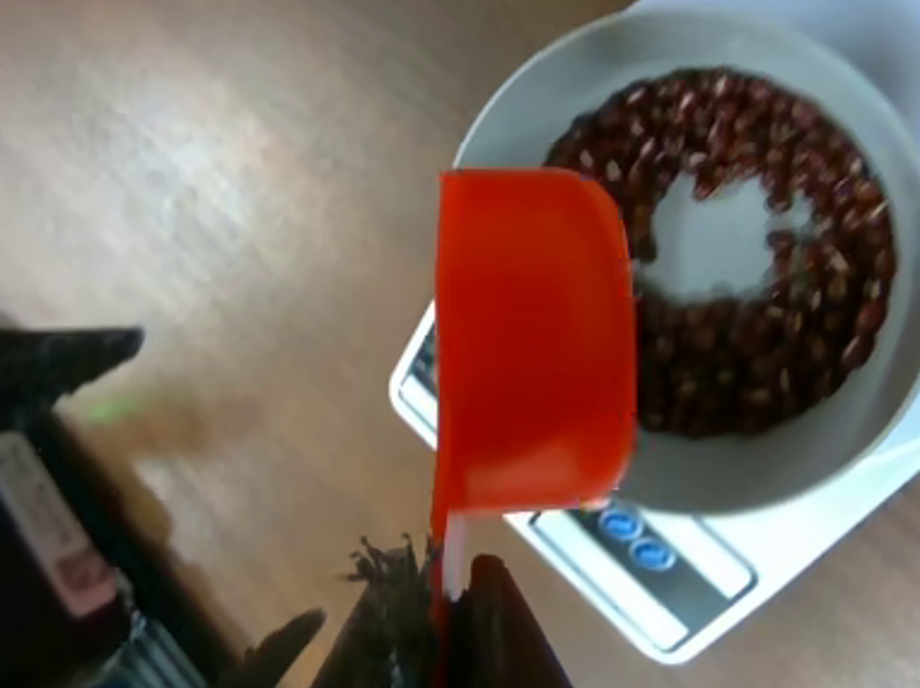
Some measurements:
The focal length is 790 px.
**Question:** Tell me whether the white bowl at (725,237) sits left of the fingers.
**Answer:** No

**Question:** how far ahead along the gripper direction is the white bowl at (725,237)
I need it in m. Round it. Digits only.
**Answer:** 0.13

**Question:** Homework: given the wrist camera view, must the robot's hand move up or down to point directly at the red scoop at (532,331)?
**Answer:** up

**Question:** In the left-right direction, how far is the red scoop at (532,331) from the fingers? I need it in m. Round it. Digits only. Use signs: + is right.
**Answer:** 0.01

**Question:** What's the distance to the red scoop at (532,331) from the camera position? I need it in m. Round it. Digits only.
**Answer:** 0.11

